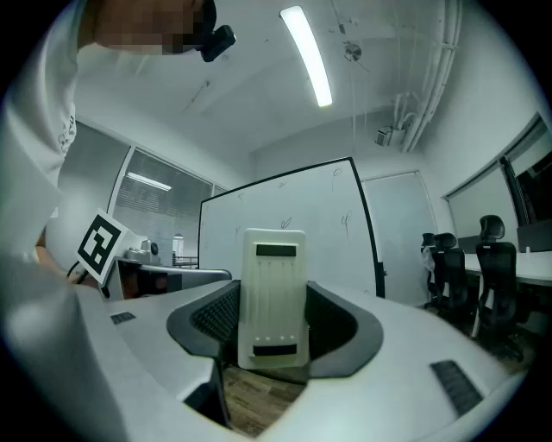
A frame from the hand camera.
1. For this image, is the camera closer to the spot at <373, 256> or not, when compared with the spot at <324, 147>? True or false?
true
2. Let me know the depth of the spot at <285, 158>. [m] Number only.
2.80
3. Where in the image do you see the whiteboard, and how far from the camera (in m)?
<297, 205>, 0.71 metres
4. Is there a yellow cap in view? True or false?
false
